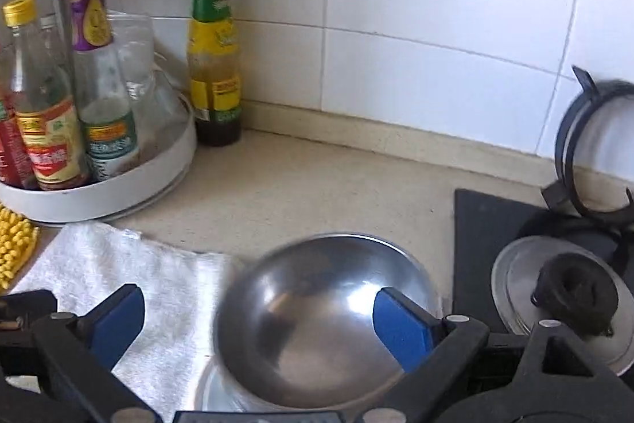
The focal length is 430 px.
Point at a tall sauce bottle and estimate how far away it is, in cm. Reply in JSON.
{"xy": [212, 31], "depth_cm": 50.4}
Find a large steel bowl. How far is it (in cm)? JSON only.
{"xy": [294, 340], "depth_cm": 22.3}
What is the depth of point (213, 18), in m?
0.50
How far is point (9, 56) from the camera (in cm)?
38.4
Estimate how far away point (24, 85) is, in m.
0.37
